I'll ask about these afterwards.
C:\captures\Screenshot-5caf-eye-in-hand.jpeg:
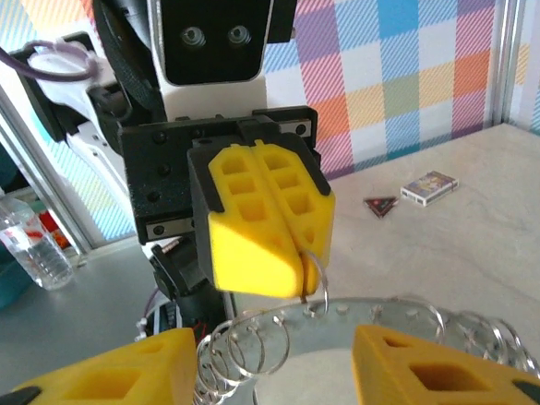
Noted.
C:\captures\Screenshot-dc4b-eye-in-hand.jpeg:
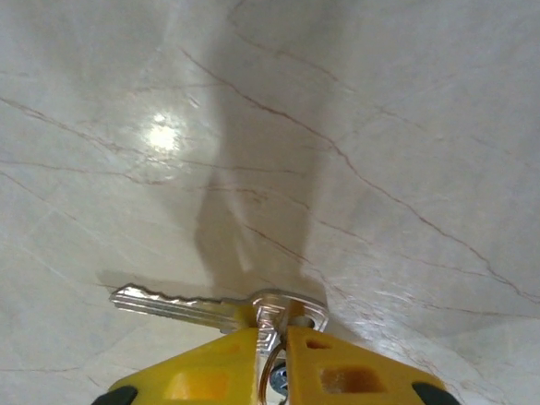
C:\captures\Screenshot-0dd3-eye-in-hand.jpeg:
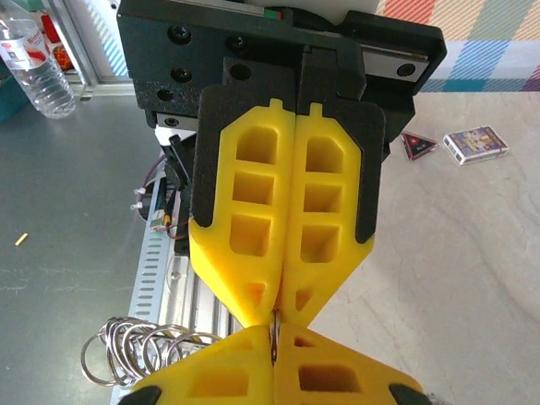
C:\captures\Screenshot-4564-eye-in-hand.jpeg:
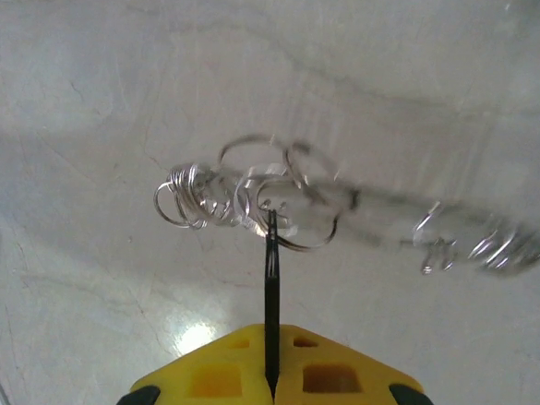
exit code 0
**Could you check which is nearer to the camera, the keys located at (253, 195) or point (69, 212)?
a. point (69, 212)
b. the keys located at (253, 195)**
b. the keys located at (253, 195)

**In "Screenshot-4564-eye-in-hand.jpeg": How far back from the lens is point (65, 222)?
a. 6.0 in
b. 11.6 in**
b. 11.6 in

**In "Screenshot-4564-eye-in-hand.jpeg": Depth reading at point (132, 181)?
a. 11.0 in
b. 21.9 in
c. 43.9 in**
a. 11.0 in

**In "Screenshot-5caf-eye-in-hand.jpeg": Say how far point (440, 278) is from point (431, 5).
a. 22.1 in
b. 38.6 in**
a. 22.1 in

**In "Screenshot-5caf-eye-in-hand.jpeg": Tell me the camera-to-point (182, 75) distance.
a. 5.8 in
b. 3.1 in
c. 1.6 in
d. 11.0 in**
a. 5.8 in

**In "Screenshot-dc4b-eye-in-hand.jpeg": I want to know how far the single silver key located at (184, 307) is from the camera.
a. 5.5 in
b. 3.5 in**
b. 3.5 in

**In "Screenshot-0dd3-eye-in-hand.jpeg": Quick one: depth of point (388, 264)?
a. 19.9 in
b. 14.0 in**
a. 19.9 in

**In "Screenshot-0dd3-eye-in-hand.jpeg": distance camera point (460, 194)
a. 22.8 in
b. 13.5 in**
a. 22.8 in

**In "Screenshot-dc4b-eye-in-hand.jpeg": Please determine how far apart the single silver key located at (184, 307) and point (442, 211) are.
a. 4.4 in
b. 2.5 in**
b. 2.5 in

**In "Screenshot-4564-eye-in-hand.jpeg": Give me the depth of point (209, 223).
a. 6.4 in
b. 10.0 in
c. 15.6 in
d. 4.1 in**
b. 10.0 in

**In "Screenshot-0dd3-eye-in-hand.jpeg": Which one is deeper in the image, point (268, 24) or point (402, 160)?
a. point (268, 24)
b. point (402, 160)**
b. point (402, 160)

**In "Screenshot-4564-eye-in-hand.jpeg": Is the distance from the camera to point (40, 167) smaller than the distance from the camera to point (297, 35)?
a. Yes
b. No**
b. No

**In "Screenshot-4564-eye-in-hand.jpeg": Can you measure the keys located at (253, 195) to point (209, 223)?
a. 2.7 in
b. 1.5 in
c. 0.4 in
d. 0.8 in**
b. 1.5 in

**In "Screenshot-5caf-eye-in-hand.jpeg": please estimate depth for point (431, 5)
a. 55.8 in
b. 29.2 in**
b. 29.2 in

